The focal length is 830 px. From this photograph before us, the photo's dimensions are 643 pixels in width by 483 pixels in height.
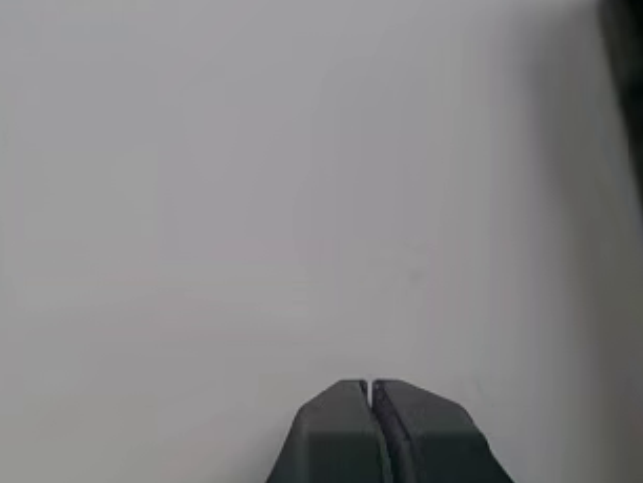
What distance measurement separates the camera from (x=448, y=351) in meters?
0.101

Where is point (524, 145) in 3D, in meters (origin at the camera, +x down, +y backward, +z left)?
(-0.013, -0.120, -0.028)

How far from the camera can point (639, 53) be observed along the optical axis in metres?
0.118

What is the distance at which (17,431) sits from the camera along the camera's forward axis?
0.300 ft

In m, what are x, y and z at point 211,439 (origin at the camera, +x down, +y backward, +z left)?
(0.023, -0.092, 0.013)

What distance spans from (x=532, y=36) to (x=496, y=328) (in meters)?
0.051

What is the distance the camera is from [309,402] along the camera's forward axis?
92 millimetres

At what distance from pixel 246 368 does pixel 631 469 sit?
0.046 meters

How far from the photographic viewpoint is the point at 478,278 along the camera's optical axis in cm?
10.7

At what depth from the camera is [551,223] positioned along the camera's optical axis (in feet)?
0.373

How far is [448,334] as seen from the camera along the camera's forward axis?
10.2 cm

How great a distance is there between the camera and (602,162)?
0.121 metres

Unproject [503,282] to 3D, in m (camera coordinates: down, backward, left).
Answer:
(0.005, -0.107, -0.023)

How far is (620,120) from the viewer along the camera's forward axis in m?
0.125
